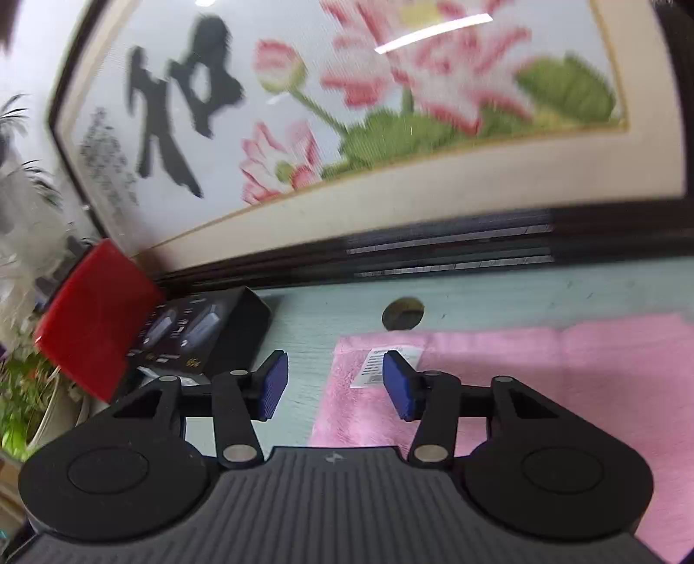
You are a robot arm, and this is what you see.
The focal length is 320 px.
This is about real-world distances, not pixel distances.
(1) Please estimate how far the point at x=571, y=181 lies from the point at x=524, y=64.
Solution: I get 78 millimetres.
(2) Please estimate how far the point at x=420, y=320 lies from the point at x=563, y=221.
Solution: I get 127 millimetres.
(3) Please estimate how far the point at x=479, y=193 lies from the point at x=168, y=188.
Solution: I get 338 millimetres.
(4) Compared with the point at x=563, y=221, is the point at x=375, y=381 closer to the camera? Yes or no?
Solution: No.
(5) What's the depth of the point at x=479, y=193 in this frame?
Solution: That's 195 millimetres.
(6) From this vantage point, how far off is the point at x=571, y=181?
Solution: Approximately 156 millimetres.
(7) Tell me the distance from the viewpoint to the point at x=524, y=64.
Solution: Looks like 130 millimetres.
